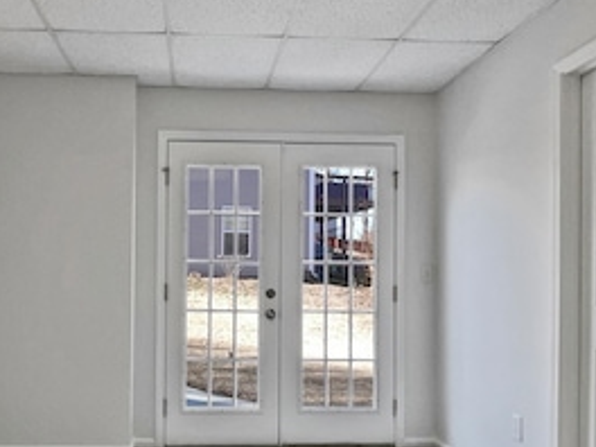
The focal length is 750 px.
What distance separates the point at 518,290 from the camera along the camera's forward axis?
12.6ft

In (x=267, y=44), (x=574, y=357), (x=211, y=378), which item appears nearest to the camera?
(x=574, y=357)

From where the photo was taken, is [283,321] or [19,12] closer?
[19,12]

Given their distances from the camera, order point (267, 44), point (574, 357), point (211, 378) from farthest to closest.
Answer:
1. point (211, 378)
2. point (267, 44)
3. point (574, 357)

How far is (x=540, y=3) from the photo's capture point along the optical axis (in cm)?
359

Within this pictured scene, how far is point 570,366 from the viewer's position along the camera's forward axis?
11.1 feet

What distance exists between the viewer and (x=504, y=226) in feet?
13.3

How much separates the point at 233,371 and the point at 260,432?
438 mm

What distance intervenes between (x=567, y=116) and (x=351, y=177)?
1.82 m

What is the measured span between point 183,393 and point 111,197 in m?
1.35

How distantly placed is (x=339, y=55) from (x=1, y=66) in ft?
6.53

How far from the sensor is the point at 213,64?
4.43 m

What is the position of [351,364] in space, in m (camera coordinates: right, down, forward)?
(0.34, 0.95, 4.98)

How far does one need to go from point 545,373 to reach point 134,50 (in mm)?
2697

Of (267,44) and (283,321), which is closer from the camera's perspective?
(267,44)

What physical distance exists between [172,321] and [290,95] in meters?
1.68

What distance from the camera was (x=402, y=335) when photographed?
500 cm

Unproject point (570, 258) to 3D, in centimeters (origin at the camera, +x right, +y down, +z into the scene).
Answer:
(118, 17, 343)

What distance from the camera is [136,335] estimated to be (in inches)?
185

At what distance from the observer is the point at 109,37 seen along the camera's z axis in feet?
12.8

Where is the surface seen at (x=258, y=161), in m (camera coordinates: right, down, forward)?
(-0.28, -0.40, 4.96)

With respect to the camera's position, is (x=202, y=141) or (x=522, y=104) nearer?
(x=522, y=104)

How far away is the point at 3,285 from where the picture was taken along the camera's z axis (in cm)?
442
